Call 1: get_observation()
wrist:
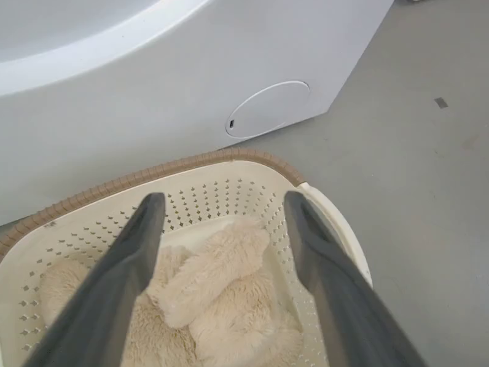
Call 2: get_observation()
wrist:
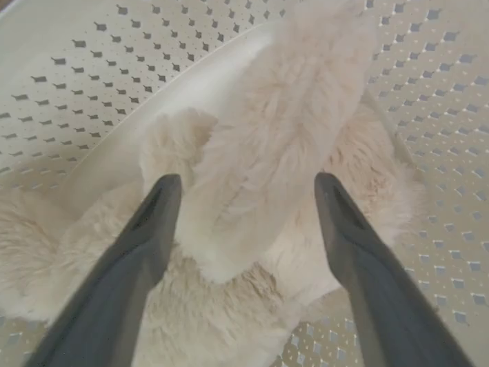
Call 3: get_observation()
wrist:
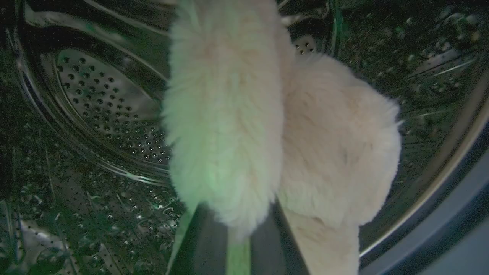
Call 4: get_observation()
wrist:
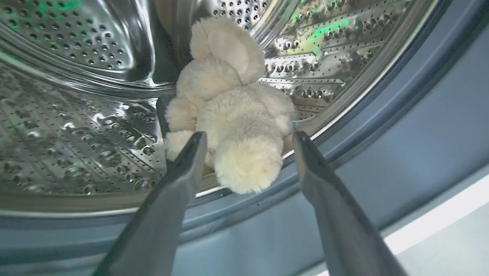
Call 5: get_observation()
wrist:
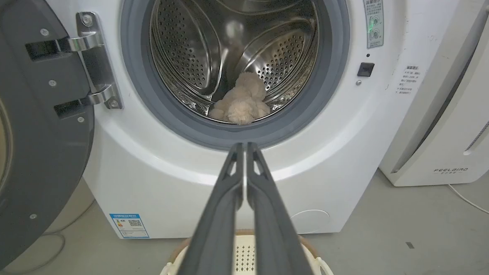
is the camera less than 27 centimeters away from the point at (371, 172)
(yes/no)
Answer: no
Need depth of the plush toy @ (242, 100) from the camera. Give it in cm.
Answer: 47.5 centimeters
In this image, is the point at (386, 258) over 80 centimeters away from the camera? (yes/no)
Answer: no
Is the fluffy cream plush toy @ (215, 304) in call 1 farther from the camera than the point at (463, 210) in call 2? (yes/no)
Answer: yes
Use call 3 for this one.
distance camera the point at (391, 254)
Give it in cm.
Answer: 16.2 centimeters
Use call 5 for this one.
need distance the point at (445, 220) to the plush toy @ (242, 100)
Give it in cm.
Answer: 79.1 centimeters
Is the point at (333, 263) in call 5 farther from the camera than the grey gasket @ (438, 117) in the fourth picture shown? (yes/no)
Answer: yes
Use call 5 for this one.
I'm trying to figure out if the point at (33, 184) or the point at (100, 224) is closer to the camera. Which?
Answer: the point at (33, 184)
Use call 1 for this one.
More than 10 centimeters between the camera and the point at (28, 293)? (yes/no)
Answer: yes
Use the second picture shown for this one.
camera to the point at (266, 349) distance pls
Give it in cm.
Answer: 16.8 centimeters
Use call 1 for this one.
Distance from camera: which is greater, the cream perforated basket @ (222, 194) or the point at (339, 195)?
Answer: the point at (339, 195)
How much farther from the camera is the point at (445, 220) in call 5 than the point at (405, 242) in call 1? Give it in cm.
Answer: 21.4 centimeters
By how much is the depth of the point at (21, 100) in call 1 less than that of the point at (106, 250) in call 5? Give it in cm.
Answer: 33.6 centimeters
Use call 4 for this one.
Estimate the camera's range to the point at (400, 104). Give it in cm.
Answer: 15.9 centimeters
